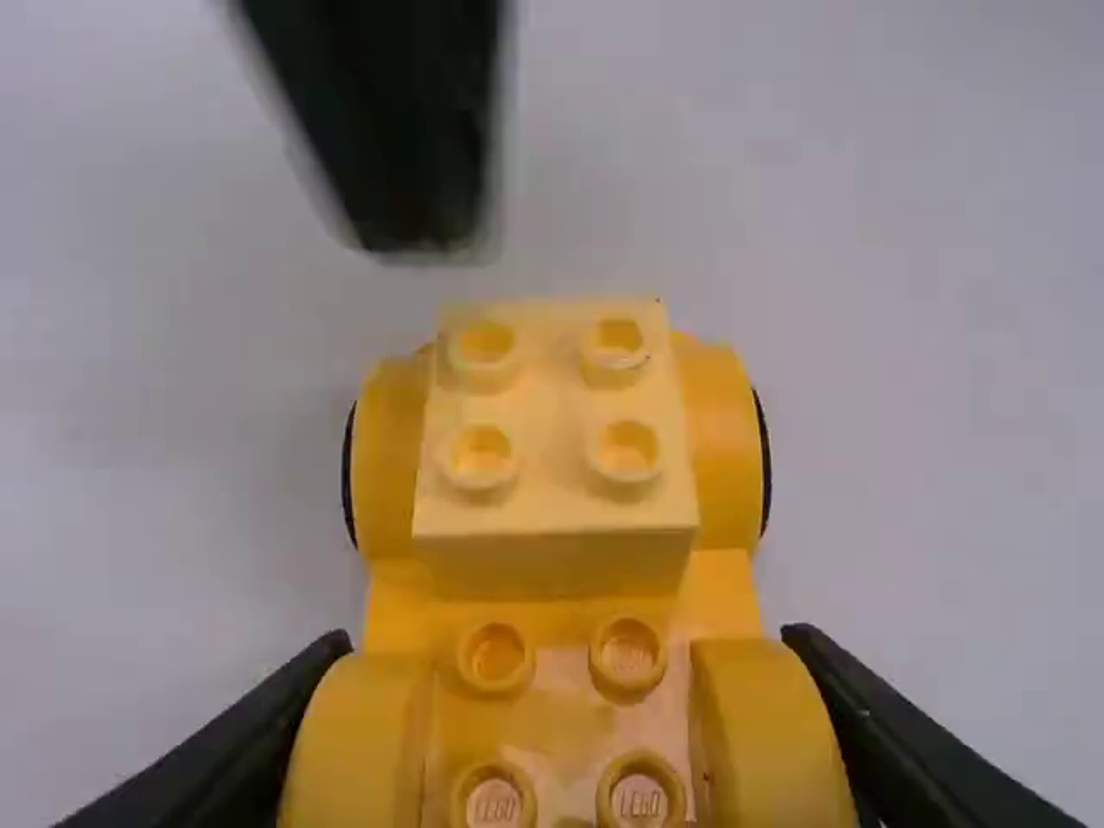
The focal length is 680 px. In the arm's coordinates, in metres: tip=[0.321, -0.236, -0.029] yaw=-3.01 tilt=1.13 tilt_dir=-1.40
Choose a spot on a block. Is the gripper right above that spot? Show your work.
Block: pixel (552, 397)
Spot straight below the gripper: (570, 664)
Offset right in the picture: about 0.001 m
Offset up in the picture: about 0.022 m
Picture right, in the arm's axes = (cos(yaw), sin(yaw)) = (cos(-3.01), sin(-3.01)) = (-0.991, -0.131)
Picture up, in the arm's axes = (-sin(yaw), cos(yaw)) = (0.131, -0.991)
Move = offset right * picture right + offset up * picture up = 0.001 * (-0.991, -0.131) + 0.022 * (0.131, -0.991) = (0.002, -0.022) m
New position = tip + move = (0.321, -0.236) + (0.002, -0.022) = (0.323, -0.258) m
Length of the move = sqrt(0.002^2 + (-0.022)^2) = 0.022 m
Lined up (within 0.02 m)? 0.022 >= 0.02, so no
